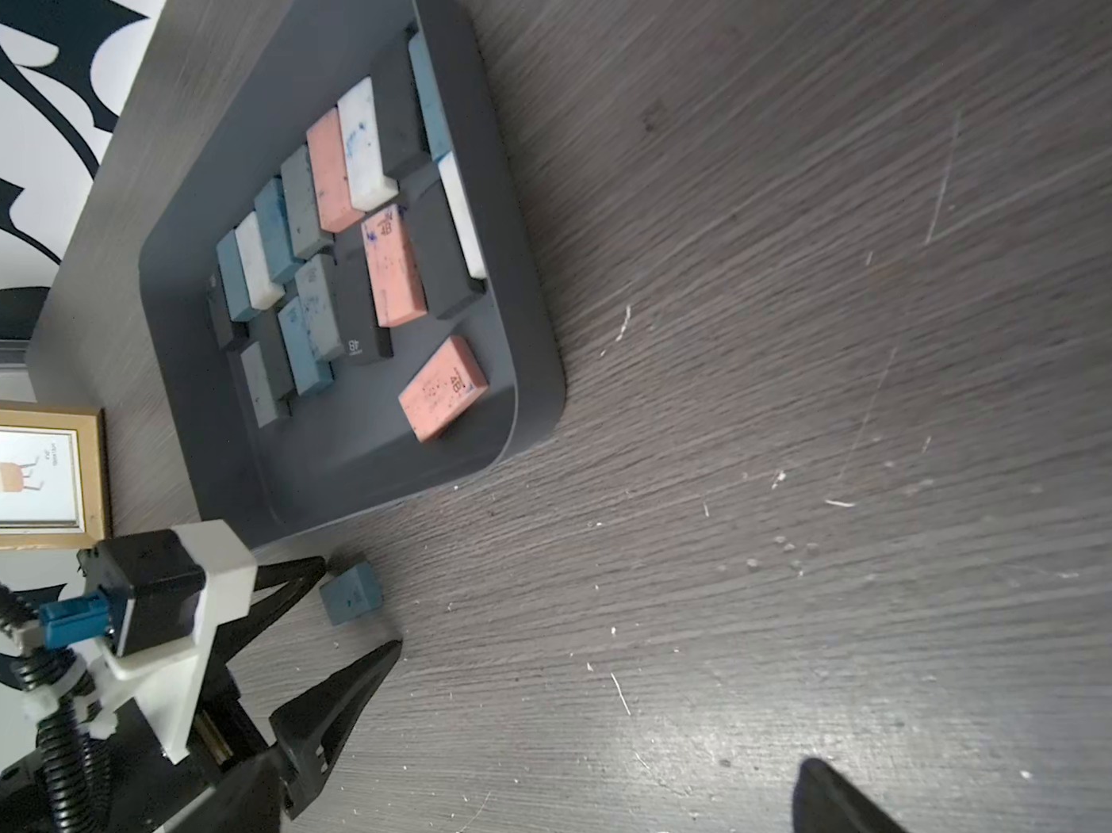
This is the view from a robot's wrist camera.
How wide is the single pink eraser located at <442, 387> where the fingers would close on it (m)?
0.029 meters

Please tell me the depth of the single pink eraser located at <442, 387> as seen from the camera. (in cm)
23.7 centimeters

